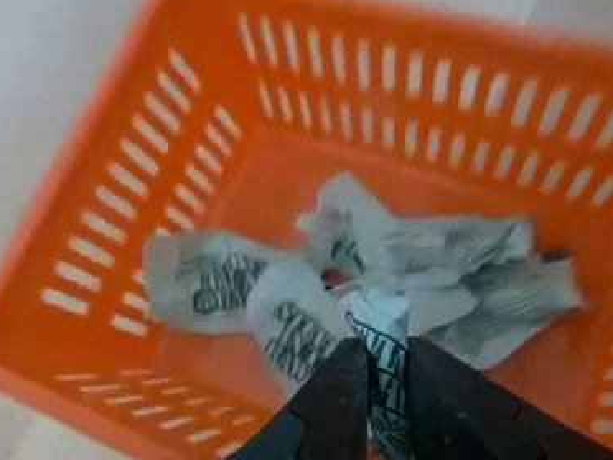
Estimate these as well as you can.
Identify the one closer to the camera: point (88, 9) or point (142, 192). Point (142, 192)
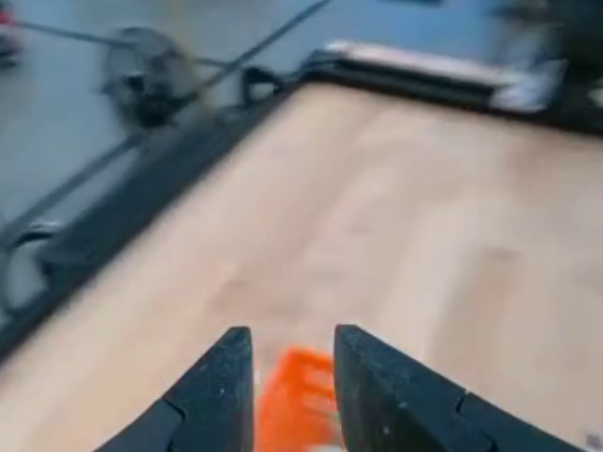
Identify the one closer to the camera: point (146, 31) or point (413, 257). Point (413, 257)
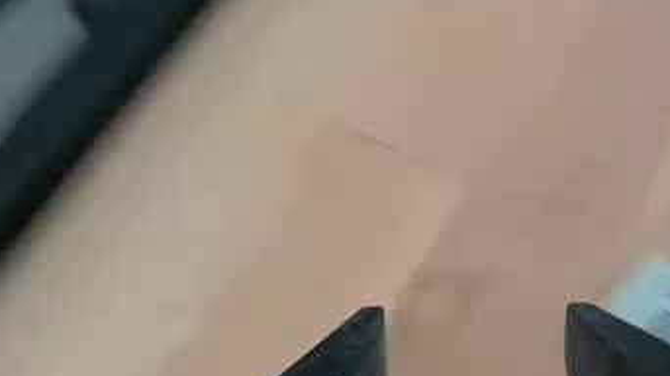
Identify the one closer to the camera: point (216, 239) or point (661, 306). Point (661, 306)
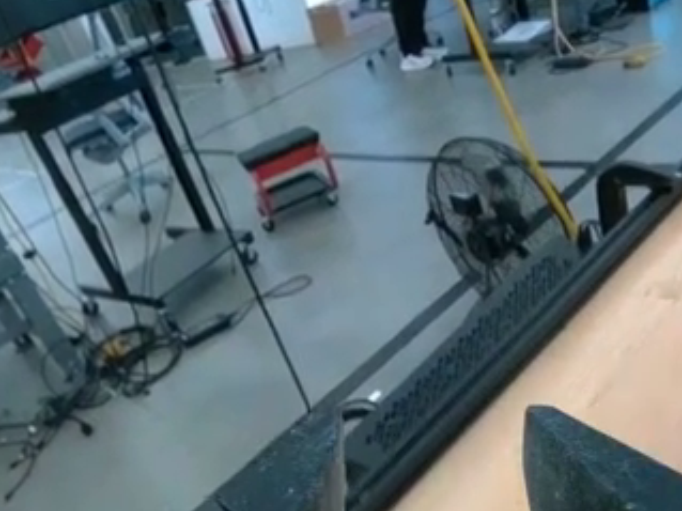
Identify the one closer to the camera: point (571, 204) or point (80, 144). Point (571, 204)
